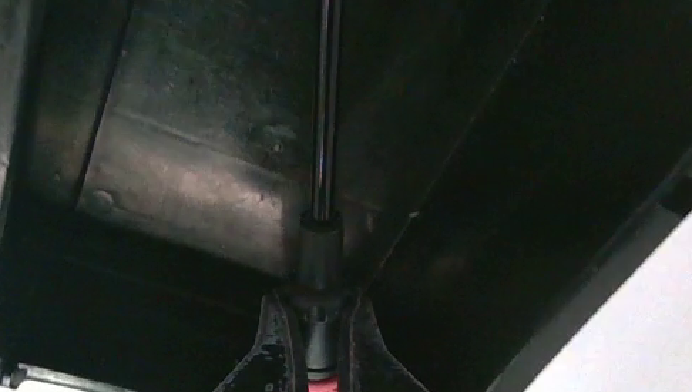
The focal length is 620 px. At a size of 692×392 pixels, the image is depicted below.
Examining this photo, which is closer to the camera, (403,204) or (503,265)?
(503,265)

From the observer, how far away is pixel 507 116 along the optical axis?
0.564 feet

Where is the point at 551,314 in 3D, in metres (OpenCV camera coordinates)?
(0.041, 0.024, 0.123)

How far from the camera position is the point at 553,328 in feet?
0.405

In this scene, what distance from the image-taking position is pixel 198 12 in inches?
6.41

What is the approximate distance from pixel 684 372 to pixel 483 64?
0.172m

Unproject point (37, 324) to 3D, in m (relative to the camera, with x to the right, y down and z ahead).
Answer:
(-0.086, 0.036, 0.167)

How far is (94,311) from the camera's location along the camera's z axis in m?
0.176

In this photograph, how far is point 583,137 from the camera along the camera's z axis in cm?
13.5

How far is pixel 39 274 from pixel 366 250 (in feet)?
0.331

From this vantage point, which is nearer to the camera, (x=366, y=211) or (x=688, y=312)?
(x=366, y=211)

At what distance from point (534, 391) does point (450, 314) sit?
121mm

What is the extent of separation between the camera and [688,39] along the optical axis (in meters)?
0.112

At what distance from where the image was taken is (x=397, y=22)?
16.8cm

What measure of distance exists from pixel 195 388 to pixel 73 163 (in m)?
0.075

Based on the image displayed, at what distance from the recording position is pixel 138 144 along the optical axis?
0.592 feet

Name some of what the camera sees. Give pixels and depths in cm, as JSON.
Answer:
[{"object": "thin black shaft", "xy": [331, 52], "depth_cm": 11.2}]

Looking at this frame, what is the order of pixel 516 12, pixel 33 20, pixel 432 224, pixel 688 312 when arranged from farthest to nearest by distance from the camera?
1. pixel 688 312
2. pixel 432 224
3. pixel 516 12
4. pixel 33 20
